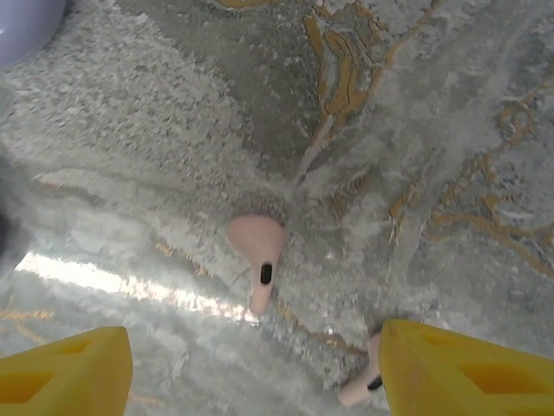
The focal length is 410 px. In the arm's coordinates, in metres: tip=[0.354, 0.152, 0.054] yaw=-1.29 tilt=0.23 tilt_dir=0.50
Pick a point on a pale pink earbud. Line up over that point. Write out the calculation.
Pale pink earbud: at (257, 244)
Where the gripper would land: (259, 289)
Gap right in the image ≈ 0.000 m
Gap up in the image ≈ 0.015 m
Image right, in the arm's axes = (cos(yaw), sin(yaw)) = (cos(-1.29), sin(-1.29)) = (0.277, -0.961)
Image up, in the arm's axes = (-sin(yaw), cos(yaw)) = (0.961, 0.277)
Move = gap right * image right + gap up * image up = 0.000 * (0.277, -0.961) + 0.015 * (0.961, 0.277) = (0.014, 0.004) m
Goal = tip + move = (0.354, 0.152) + (0.014, 0.004) = (0.368, 0.156) m
Length of the move = sqrt(0.014^2 + 0.004^2) = 0.015 m
Lined up already (within 0.02 m)? 0.015 < 0.02, so yes
